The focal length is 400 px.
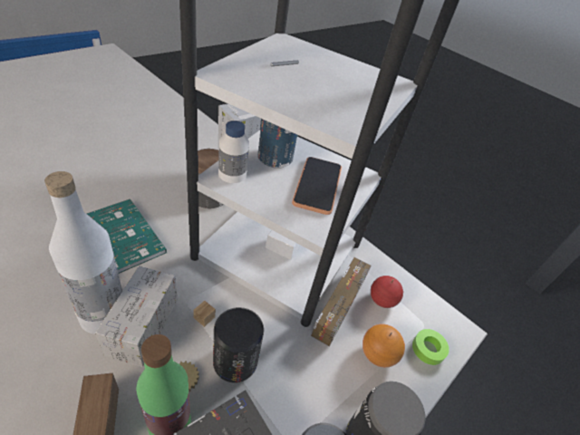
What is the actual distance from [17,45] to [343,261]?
153.3cm

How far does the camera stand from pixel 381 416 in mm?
502

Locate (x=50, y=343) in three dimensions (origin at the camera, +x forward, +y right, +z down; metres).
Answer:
(0.635, -0.384, 0.201)

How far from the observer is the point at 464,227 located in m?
2.430

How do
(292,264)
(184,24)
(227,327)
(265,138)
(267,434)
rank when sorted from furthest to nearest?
(292,264), (265,138), (227,327), (267,434), (184,24)

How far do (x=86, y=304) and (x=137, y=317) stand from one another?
0.076m

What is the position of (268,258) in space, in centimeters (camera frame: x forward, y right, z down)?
(80.1, -4.3, 8.3)

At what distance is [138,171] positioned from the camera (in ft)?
3.140

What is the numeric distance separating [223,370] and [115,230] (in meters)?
0.380

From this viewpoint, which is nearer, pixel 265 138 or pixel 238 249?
pixel 265 138

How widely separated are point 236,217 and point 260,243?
87mm

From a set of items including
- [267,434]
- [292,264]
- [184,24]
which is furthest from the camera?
[292,264]

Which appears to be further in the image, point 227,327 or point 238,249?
point 238,249

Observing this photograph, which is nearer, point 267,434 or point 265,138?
point 267,434

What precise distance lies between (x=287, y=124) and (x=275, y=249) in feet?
1.183

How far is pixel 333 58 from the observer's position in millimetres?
643

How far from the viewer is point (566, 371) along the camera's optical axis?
71.35 inches

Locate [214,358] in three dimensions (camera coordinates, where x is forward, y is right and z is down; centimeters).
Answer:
(61.4, -11.7, 21.8)

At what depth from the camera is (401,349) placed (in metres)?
0.657

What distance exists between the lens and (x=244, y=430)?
0.528m

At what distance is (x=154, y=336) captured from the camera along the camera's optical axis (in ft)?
1.397

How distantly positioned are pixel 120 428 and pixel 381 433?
1.189ft

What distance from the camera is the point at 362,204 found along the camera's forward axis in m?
0.679
